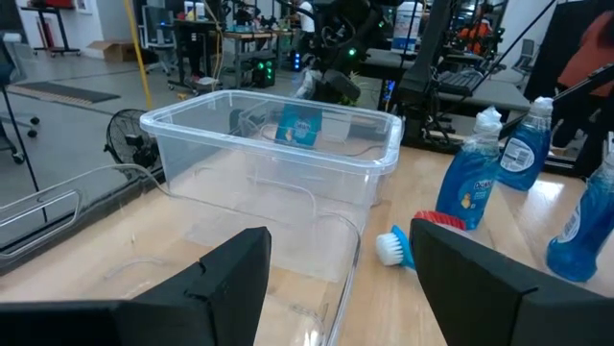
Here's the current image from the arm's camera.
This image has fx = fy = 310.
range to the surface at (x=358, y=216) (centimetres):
29
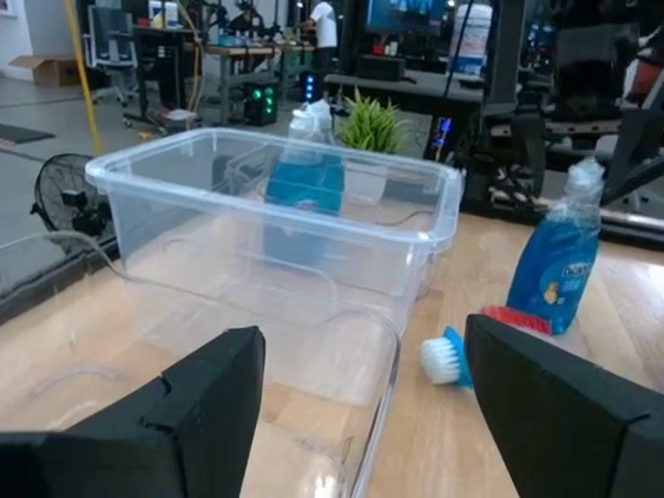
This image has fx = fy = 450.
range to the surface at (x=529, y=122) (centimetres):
43
